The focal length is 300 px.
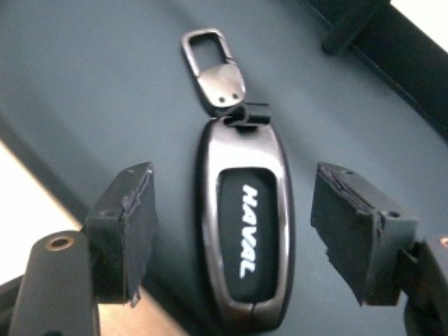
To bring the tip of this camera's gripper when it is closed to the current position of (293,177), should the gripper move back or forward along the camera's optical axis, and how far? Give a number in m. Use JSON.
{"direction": "forward", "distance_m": 0.034}

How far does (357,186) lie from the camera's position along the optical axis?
0.273 ft

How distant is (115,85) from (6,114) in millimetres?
51

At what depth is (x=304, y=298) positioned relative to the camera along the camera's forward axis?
137 millimetres

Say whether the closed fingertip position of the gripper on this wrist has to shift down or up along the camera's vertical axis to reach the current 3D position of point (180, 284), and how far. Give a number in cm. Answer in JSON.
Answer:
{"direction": "down", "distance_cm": 4.2}

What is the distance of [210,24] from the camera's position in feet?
0.508

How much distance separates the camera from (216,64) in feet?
0.497

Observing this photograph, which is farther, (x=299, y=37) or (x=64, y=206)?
(x=299, y=37)

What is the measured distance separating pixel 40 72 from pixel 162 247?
0.328ft

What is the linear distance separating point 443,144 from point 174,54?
0.143m

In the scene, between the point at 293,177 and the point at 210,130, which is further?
the point at 293,177

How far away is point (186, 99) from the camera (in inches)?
5.75

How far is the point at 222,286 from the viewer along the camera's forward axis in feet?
0.335

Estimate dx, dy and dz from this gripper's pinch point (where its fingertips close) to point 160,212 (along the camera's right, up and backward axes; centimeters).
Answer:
(-3.1, -1.1, -2.2)

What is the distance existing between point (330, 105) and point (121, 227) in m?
0.126

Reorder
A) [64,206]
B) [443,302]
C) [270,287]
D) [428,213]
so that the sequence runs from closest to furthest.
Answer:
[443,302] → [270,287] → [64,206] → [428,213]

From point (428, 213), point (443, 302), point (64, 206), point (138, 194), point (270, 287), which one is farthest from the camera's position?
point (428, 213)

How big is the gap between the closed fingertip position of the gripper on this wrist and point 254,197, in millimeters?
8

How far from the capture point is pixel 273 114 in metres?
0.151

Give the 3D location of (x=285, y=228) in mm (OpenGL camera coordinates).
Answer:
(22, -22, -111)

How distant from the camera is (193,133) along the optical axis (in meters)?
0.143

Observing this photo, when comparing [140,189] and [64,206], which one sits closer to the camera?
[140,189]

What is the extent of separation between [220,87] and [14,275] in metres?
0.123

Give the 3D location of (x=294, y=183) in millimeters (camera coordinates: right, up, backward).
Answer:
(33, -8, -146)

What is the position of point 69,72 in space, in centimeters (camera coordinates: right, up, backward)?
(-7.4, 4.6, -14.0)

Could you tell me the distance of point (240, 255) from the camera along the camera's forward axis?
0.347ft

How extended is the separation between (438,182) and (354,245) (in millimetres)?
109
